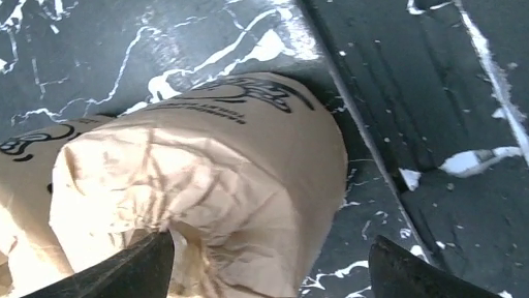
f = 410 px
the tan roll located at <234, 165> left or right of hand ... left
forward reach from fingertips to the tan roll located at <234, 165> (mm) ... 7
